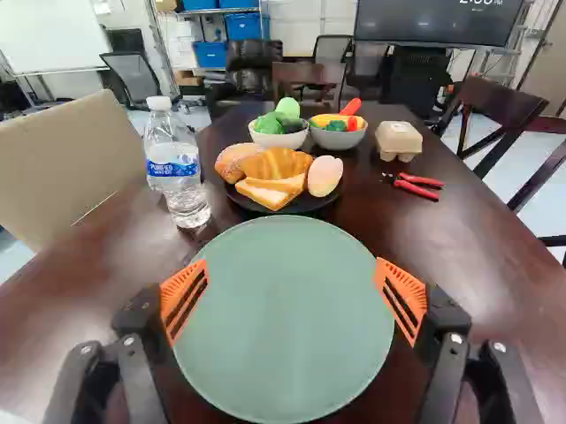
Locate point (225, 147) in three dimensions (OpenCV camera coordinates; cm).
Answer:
(-19.0, -21.1, 60.9)

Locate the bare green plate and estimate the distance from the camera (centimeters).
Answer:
[284, 326], 23.0 centimeters

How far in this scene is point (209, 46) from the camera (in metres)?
2.74

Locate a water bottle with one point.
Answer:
[178,167]

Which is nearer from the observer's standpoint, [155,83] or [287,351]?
[287,351]

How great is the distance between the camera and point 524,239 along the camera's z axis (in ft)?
1.08

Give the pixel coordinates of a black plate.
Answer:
(305, 204)

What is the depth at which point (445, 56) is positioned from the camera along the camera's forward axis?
2438mm

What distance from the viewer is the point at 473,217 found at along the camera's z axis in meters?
0.37

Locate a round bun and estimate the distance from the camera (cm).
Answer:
(233,162), 41.6 cm

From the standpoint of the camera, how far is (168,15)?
2459 millimetres

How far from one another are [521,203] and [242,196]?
767mm

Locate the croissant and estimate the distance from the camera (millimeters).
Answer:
(276, 162), 386 millimeters

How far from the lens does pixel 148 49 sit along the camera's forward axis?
10.543 feet

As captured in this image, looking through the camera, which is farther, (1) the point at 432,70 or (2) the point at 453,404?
(1) the point at 432,70

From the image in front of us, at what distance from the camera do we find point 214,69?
9.534 ft

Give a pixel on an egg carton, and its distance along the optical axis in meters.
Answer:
[398, 139], 0.511 meters

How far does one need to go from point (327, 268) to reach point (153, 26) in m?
4.50

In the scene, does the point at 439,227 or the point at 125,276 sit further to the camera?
the point at 439,227

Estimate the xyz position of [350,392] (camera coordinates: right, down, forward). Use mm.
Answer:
(49, 145, 175)

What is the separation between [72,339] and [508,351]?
1.208 feet

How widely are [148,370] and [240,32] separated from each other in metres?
3.38

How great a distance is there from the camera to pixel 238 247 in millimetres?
309
